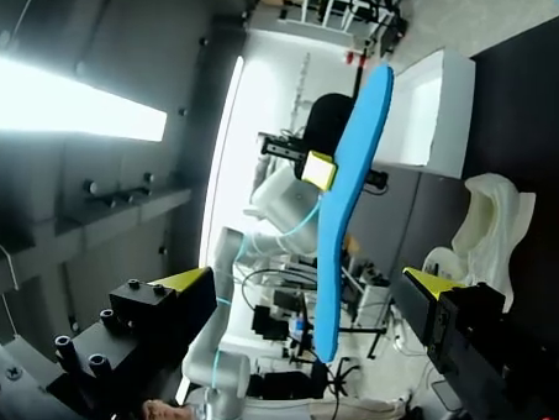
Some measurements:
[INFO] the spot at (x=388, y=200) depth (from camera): 89.1cm.
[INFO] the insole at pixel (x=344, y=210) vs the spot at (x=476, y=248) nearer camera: The insole at pixel (x=344, y=210).
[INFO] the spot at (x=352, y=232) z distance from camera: 127.4cm.
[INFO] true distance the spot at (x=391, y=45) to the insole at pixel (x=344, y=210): 400.0cm.
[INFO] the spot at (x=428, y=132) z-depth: 63.5cm.
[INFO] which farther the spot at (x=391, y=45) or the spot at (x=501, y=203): The spot at (x=391, y=45).
